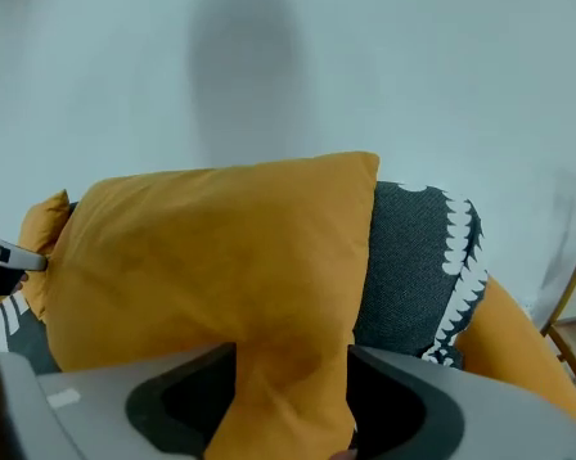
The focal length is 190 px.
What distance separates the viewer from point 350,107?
0.841ft

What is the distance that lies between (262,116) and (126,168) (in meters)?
0.364

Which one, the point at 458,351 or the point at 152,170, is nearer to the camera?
the point at 458,351

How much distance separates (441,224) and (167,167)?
49.4 cm

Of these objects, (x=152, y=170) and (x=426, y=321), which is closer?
(x=426, y=321)

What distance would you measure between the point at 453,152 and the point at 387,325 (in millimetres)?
286

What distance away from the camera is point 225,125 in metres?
0.309

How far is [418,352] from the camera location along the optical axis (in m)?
0.231

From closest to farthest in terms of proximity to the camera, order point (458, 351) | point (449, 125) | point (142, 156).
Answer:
1. point (458, 351)
2. point (449, 125)
3. point (142, 156)

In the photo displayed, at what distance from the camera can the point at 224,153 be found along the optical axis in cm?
32.8

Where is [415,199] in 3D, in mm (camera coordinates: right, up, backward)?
(175, 45, -238)

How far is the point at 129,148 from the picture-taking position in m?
0.368

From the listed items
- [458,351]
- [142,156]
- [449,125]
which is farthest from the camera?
[142,156]

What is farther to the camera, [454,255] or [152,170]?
[152,170]

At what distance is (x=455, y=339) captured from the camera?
19.1cm

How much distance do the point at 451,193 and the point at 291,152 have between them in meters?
0.252

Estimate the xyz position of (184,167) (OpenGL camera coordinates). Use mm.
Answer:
(-204, 126, -356)

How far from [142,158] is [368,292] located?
51.9cm

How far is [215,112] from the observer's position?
30.4 cm

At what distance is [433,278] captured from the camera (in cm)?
22.5

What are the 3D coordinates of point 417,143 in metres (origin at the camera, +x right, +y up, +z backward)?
(0.191, 0.134, -0.249)

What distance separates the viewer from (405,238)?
23.8 cm

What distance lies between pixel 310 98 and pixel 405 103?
0.140 m
